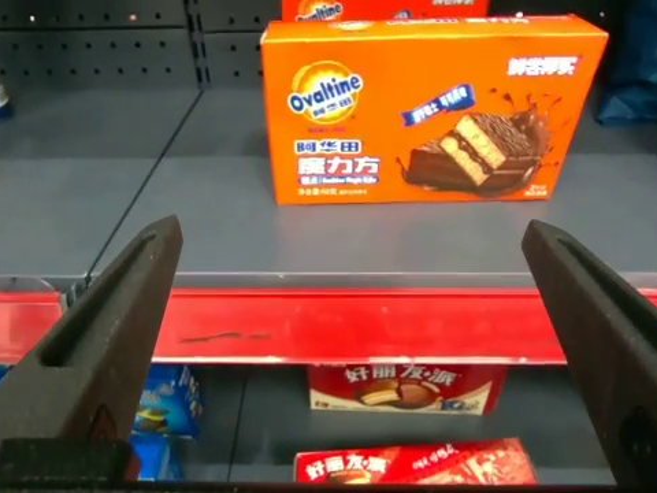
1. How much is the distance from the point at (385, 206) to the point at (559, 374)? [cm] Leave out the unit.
55.2
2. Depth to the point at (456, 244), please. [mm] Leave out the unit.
264
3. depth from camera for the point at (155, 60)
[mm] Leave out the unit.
451
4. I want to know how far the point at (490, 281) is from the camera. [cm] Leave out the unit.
23.8
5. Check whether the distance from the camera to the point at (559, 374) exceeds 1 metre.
No
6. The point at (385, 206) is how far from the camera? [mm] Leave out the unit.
296
